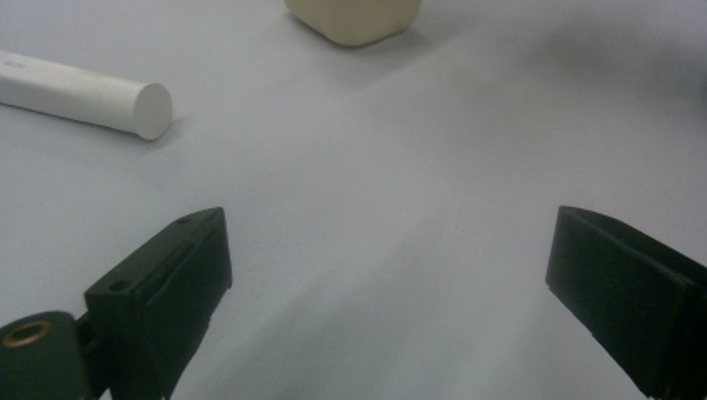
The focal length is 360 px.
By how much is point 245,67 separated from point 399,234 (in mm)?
143

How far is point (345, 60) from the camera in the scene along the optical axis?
23.6 centimetres

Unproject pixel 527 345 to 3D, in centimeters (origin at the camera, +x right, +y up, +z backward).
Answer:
(6.3, -5.3, -13.0)

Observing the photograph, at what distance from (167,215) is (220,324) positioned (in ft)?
0.175

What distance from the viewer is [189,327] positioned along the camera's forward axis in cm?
7.2

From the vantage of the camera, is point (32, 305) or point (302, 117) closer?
point (32, 305)

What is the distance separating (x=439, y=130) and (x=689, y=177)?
141 millimetres

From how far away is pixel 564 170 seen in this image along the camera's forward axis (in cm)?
19.1

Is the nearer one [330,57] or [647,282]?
[647,282]

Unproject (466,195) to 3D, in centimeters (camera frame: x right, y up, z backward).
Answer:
(5.4, 0.2, -17.2)

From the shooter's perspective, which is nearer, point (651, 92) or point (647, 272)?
point (647, 272)

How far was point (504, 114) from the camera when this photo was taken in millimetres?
217

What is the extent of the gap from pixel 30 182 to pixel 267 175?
0.321 feet

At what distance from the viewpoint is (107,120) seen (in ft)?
0.535

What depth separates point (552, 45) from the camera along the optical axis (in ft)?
0.921

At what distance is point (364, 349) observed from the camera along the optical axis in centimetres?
12.3

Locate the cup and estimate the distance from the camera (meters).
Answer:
[356,19], 0.223 meters

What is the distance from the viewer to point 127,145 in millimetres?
169
